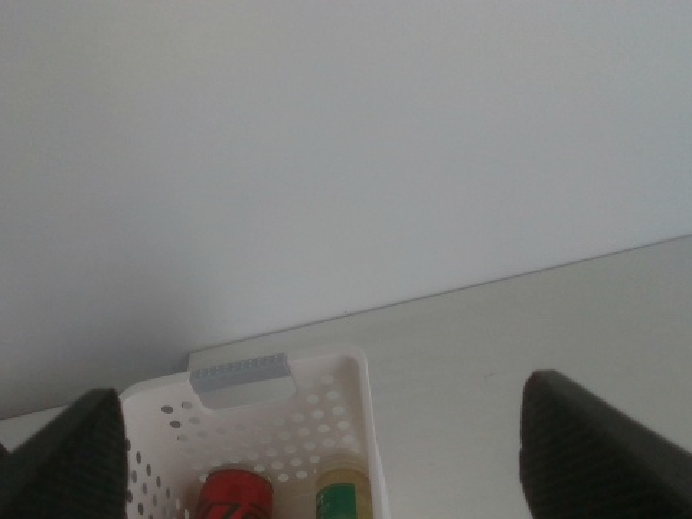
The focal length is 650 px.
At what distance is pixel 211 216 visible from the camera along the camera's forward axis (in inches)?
22.84

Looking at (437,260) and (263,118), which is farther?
(437,260)

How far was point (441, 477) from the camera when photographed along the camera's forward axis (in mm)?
507

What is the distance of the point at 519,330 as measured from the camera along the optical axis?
1.984 feet

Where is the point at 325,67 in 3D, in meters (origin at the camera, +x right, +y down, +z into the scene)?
(-0.016, -0.148, 0.503)

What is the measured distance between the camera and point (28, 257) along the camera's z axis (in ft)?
1.936

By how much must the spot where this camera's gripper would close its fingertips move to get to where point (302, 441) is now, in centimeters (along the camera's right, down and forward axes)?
(-3.1, 10.6, 36.3)

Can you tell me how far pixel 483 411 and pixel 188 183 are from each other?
12.38 inches

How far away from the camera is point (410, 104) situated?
20.83 inches

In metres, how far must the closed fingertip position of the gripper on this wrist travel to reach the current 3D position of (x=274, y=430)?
0.372

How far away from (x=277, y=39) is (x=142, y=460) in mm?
319

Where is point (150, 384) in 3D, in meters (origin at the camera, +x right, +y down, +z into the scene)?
(-0.140, 0.089, 0.461)

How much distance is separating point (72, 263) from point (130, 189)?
0.104 m

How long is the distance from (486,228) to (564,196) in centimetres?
7.3

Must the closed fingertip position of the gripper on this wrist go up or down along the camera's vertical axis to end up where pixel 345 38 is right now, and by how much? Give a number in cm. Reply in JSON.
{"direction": "up", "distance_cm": 19.5}

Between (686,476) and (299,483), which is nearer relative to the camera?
(686,476)

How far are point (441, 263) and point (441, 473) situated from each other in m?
0.208

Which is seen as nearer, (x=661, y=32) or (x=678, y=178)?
(x=661, y=32)

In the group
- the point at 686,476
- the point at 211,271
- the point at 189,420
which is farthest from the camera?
the point at 211,271

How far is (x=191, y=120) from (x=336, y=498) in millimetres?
309

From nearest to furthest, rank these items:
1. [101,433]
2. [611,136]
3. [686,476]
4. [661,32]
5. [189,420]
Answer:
[686,476], [101,433], [189,420], [661,32], [611,136]

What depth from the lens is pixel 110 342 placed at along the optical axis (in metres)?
0.668

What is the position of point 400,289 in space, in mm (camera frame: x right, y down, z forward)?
(54, 30, 656)

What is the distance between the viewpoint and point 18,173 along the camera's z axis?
536mm

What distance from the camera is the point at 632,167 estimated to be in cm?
58.9

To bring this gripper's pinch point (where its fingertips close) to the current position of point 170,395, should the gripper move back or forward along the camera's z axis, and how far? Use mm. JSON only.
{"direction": "forward", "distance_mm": 344}

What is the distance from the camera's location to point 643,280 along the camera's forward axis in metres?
0.617
